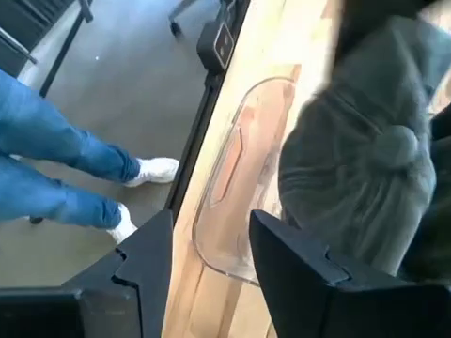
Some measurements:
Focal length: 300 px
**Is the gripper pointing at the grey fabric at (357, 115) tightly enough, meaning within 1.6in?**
No.

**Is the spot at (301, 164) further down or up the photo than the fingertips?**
Up.

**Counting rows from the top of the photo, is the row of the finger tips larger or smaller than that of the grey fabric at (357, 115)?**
Larger.

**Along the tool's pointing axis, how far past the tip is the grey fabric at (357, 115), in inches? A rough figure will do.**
3

